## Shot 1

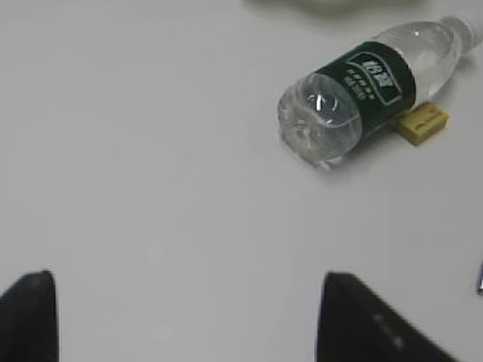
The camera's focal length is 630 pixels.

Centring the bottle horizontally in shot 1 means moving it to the left.
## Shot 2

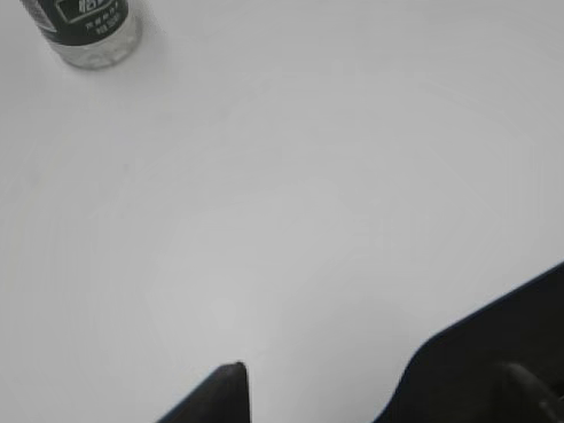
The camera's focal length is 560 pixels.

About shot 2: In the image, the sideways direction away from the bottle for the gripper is right.
